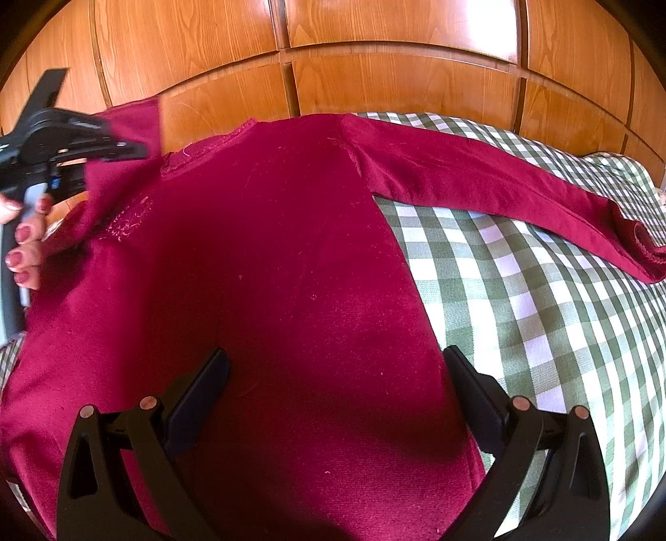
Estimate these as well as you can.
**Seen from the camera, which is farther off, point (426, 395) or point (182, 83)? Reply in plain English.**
Of the pair point (426, 395) and point (182, 83), the one farther out is point (182, 83).

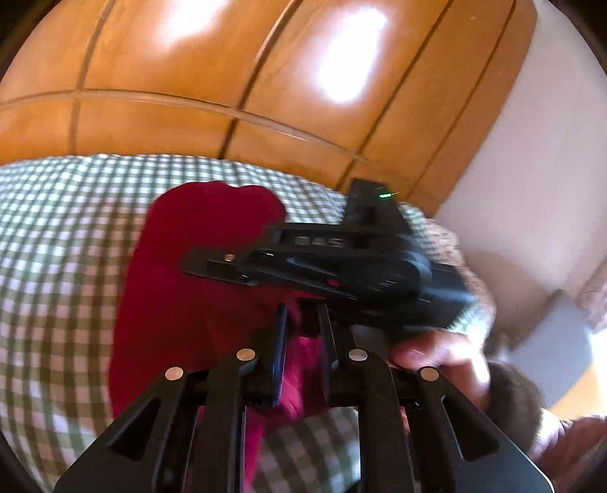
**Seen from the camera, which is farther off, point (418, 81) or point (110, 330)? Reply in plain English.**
Of the pair point (418, 81) and point (110, 330), the one farther out is point (418, 81).

